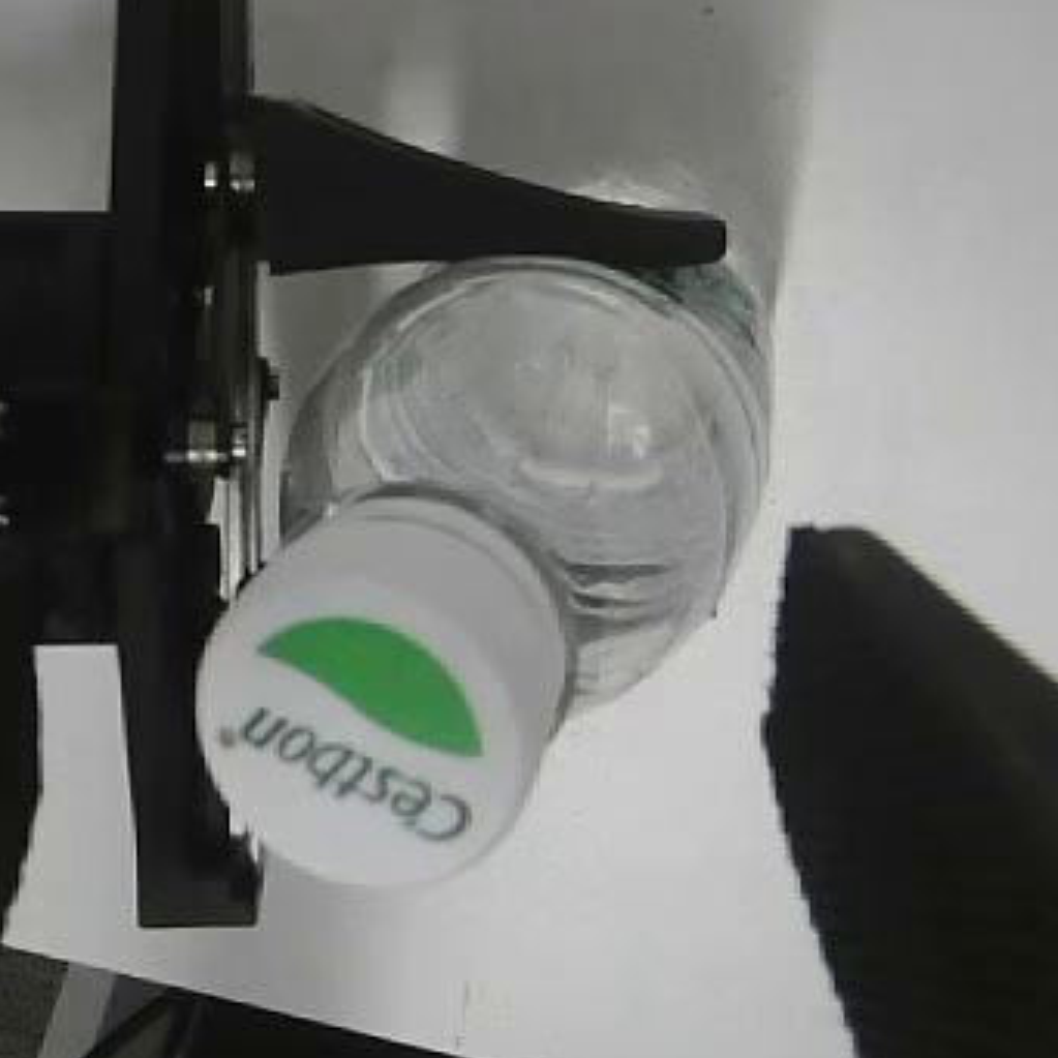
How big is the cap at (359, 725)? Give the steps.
True size ~ 3.6 cm
Opposite edges: (254, 831), (528, 557)
Size in pixels = sqrt((528 - 254)**2 + (831 - 557)**2) = 387 px
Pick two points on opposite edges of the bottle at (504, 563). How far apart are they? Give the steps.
True size ~ 5.7 cm
Opposite edges: (283, 478), (683, 632)
Size in pixels = sqrt((683 - 283)**2 + (632 - 478)**2) = 429 px
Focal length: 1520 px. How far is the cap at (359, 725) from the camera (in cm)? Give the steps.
Distance from the camera = focal length * true size / size in pixels = 1520 * 3.6 / 387 = 14.1 cm
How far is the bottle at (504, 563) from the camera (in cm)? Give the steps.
Distance from the camera = focal length * true size / size in pixels = 1520 * 5.7 / 429 = 20.2 cm
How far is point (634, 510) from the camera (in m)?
0.193
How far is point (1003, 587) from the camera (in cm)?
30.1
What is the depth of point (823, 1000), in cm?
33.5
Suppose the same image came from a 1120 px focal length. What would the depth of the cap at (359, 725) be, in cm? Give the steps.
Distance from the camera = focal length * true size / size in pixels = 1120 * 3.6 / 387 = 10.4 cm
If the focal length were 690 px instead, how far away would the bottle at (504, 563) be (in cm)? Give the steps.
Distance from the camera = focal length * true size / size in pixels = 690 * 5.7 / 429 = 9.2 cm
